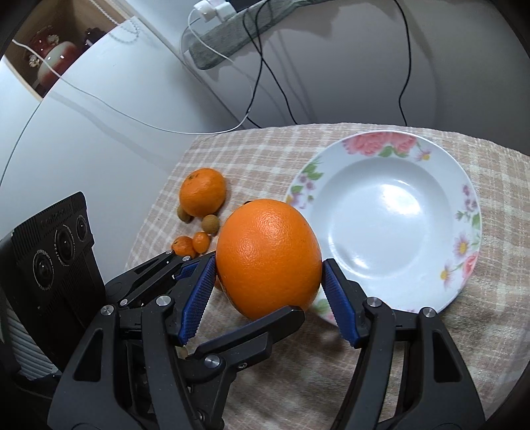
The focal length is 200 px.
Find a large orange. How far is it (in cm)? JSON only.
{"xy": [268, 258], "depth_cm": 9.4}
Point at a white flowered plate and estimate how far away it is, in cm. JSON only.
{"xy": [391, 211], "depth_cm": 15.9}
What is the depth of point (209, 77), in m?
0.446
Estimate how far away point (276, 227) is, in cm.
10.1
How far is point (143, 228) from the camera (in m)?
0.404
